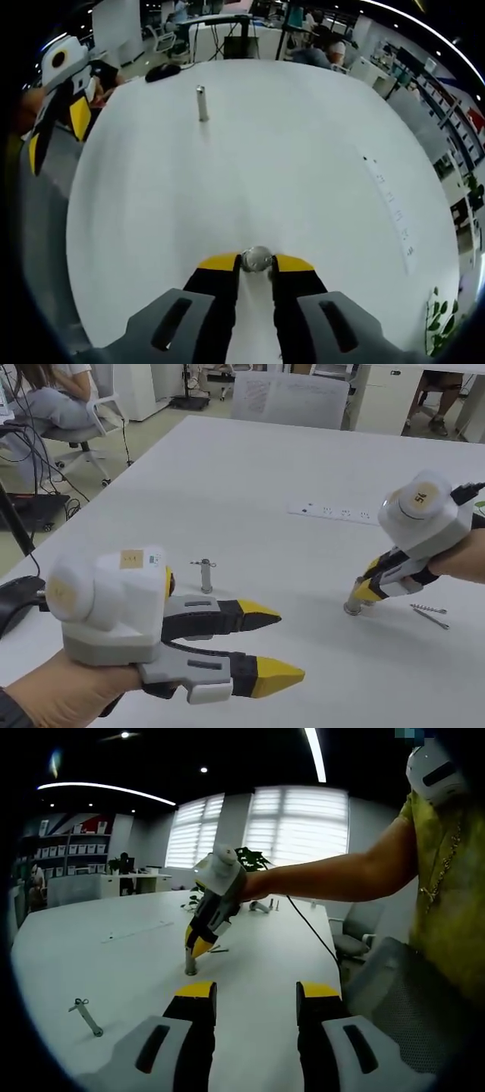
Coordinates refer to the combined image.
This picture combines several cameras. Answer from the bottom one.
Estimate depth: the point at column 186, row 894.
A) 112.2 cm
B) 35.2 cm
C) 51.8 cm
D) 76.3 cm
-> A) 112.2 cm
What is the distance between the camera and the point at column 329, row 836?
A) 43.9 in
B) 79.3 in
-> B) 79.3 in
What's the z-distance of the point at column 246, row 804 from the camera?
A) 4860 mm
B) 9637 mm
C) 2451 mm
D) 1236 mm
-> C) 2451 mm
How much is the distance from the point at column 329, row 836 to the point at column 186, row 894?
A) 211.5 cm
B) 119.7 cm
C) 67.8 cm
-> A) 211.5 cm
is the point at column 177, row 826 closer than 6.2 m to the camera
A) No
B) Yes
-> B) Yes
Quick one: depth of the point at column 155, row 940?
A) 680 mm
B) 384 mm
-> B) 384 mm
